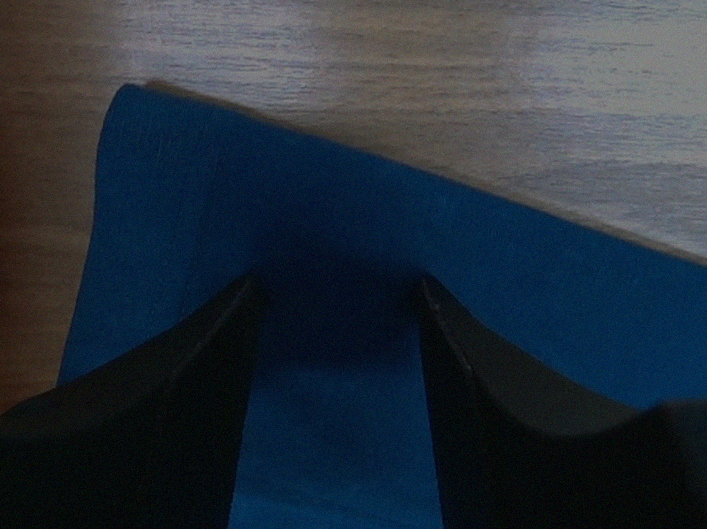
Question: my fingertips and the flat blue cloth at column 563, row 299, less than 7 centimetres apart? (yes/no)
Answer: yes

